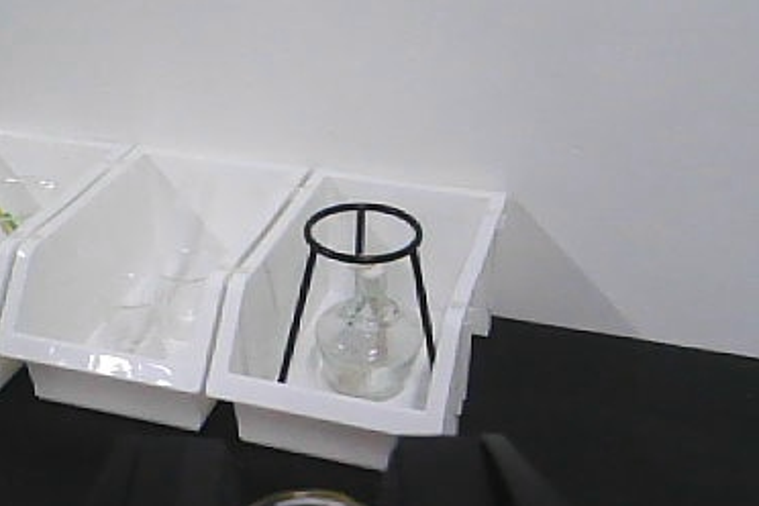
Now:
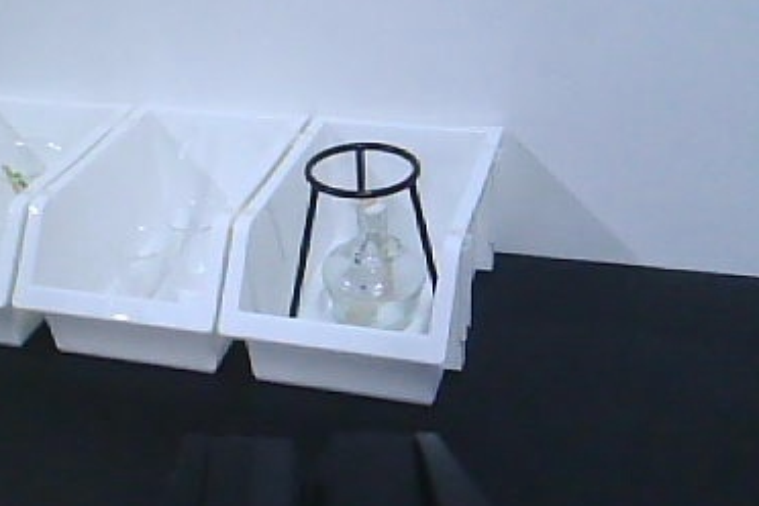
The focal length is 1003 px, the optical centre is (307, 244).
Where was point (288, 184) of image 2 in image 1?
[286, 241]
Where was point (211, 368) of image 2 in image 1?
[195, 426]
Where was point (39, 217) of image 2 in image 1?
[27, 261]
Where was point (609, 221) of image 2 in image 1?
[609, 293]
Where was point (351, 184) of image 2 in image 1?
[351, 247]
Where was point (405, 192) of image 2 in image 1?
[405, 259]
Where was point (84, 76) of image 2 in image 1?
[81, 114]
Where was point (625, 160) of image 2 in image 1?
[629, 233]
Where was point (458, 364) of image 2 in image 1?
[450, 438]
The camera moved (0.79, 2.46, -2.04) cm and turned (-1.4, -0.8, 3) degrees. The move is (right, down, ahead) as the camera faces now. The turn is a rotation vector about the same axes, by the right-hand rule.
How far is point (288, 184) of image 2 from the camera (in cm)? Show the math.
Match in image 1: (286, 241)
Lens distortion: small
Corrected for the turn = (286, 241) rotated by (1.4, 0.8, -3) degrees = (299, 217)
Disparity in y = 217 − 184 = 33 px
Pixels from centre = 217 − 244 = -27 px
Depth = (focal length × move down − pixels from centre × move ahead) / disparity = (1003 × 2.46 − (-27) × (-2.04)) / 33 = (2467.38 − 55.08) / 33 = 2412.3 / 33 = 73.1 cm
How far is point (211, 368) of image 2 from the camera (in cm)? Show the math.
Match in image 1: (195, 426)
Lens distortion: small
Corrected for the turn = (195, 426) rotated by (1.4, 0.8, -3) degrees = (219, 406)
Disparity in y = 406 − 368 = 38 px
Pixels from centre = 406 − 244 = 162 px
Depth = (focal length × move down − pixels from centre × move ahead) / disparity = (1003 × 2.46 − 162 × (-2.04)) / 38 = (2467.38 − (-330.48)) / 38 = 2797.86 / 38 = 73.6 cm
